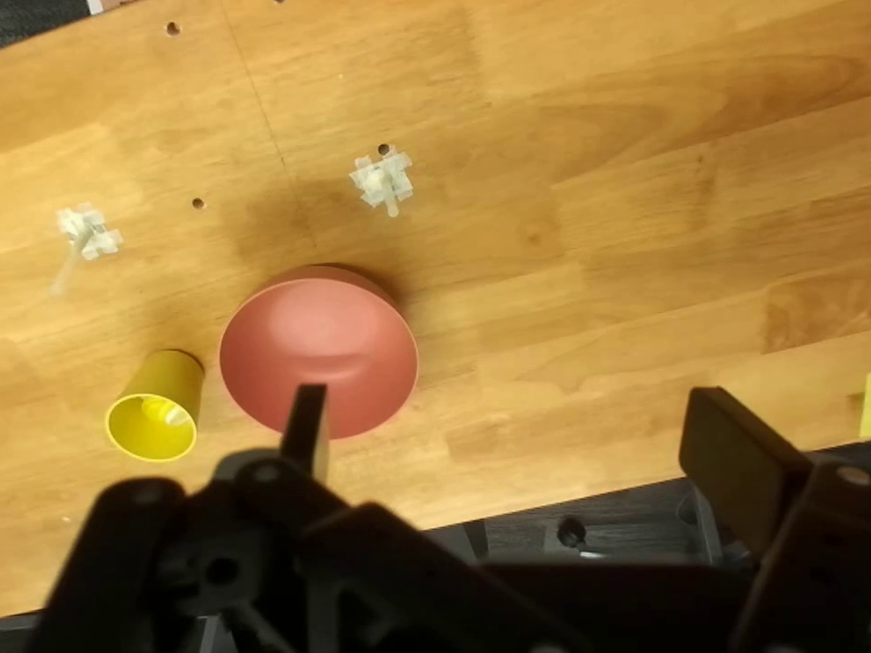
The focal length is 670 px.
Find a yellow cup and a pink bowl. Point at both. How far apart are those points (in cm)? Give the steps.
Yellow cup: at (151, 418), depth ≈ 62.0 cm
Pink bowl: at (317, 332), depth ≈ 61.2 cm
Difference across the image ≈ 17.4 cm
Depth difference = 62.0 - 61.2 = 0.8 cm
Total distance = √(difference across the image² + depth difference²) = √(17.4² + 0.8²) = 17.4 cm
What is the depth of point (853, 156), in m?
0.532
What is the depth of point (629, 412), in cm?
67.6
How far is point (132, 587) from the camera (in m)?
0.087
